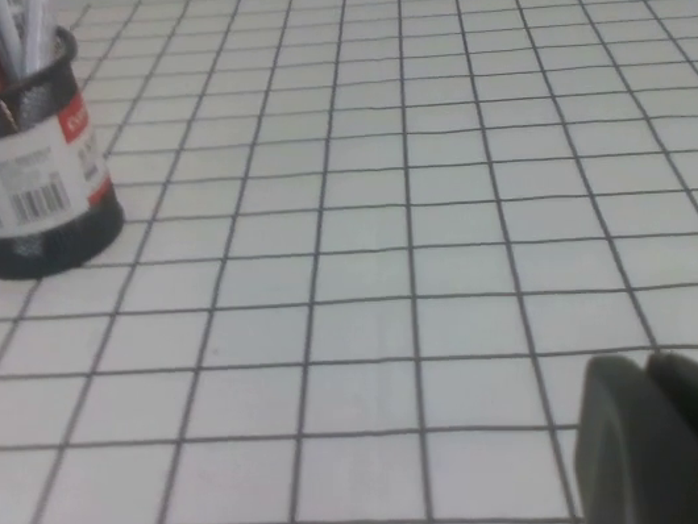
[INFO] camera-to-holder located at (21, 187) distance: 38.5 cm
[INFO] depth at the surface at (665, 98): 50.4 cm
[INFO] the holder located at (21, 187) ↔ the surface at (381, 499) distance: 23.2 cm
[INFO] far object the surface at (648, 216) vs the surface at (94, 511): the surface at (648, 216)
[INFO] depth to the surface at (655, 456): 8.5 cm
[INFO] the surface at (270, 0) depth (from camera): 72.5 cm
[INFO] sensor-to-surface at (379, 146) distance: 48.9 cm
